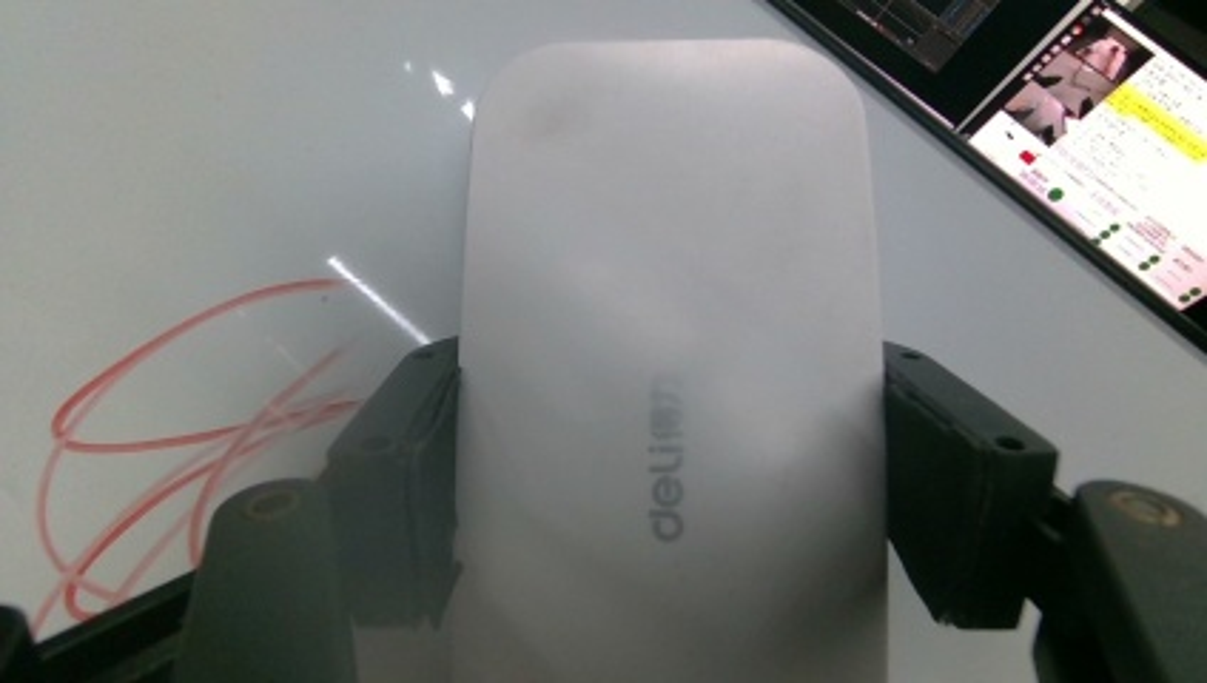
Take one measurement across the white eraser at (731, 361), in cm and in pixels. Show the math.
Actual size: about 5.8 cm
Edges: (462, 361), (881, 361)
Size in the image = 881 - 462 = 419 px
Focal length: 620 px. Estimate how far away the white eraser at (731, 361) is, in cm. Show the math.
Depth = focal length * actual size / size in the image = 620 * 5.8 / 419 = 8.6 cm
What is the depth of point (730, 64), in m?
0.093
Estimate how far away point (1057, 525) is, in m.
0.068
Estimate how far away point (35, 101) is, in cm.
12.6
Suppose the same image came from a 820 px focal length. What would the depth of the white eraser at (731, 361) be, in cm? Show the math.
Depth = focal length * actual size / size in the image = 820 * 5.8 / 419 = 11.4 cm
